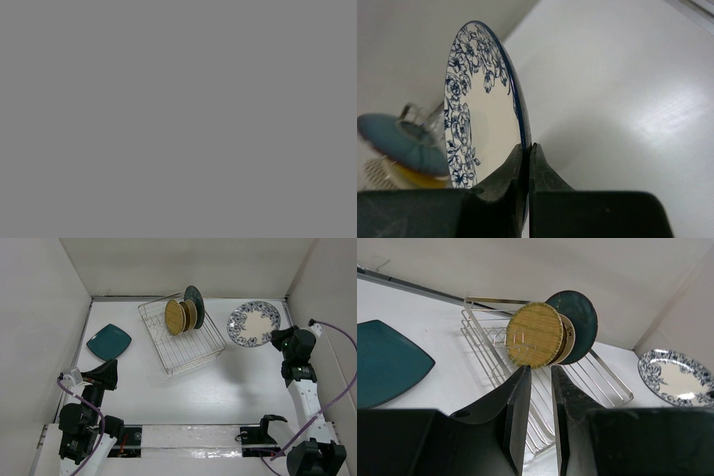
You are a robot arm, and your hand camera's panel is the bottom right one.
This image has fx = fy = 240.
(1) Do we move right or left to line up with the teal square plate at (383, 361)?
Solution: left
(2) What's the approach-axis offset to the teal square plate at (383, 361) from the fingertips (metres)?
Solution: 0.170 m
